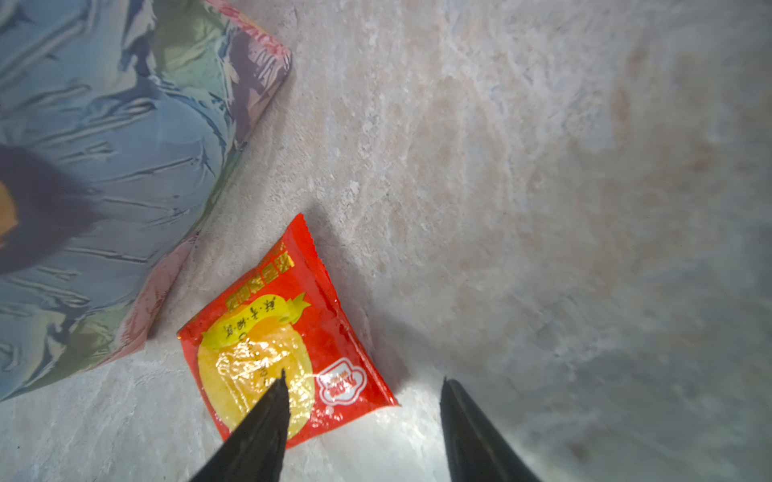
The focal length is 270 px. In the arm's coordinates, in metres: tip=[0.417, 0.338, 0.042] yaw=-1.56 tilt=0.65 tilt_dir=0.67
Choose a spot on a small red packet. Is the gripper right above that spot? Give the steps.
Small red packet: pixel (292, 334)
Spot straight below the gripper: (381, 374)
Offset right in the picture ≈ -0.038 m
Offset up in the picture ≈ 0.013 m
Picture right, in the arm's axes = (cos(yaw), sin(yaw)) = (cos(-1.56), sin(-1.56)) = (0.011, -1.000)
Picture up, in the arm's axes = (-sin(yaw), cos(yaw)) = (1.000, 0.011)
Move = offset right × picture right + offset up × picture up = -0.038 × (0.011, -1.000) + 0.013 × (1.000, 0.011) = (0.013, 0.038) m
Target = tip + move = (0.417, 0.338) + (0.013, 0.038) = (0.430, 0.376) m
Distance to move = √(0.013² + 0.038²) = 0.040 m
Lined up (within 0.02 m)? 0.040 ≥ 0.02, so no
